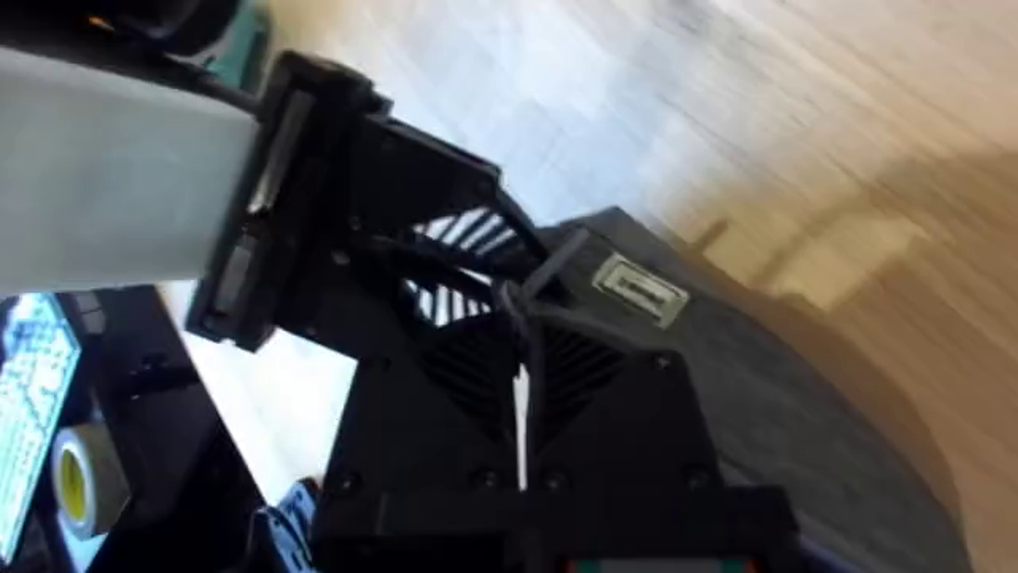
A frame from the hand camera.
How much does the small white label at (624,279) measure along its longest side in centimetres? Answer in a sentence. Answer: Based on the photo, the length of the small white label at (624,279) is estimated at 3.8cm.
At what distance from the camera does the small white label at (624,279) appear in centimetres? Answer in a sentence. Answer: The small white label at (624,279) lies at roughly 24.7cm from the camera.
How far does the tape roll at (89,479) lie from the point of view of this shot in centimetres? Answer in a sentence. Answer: The z-distance from the camera to the tape roll at (89,479) is 56.6cm.
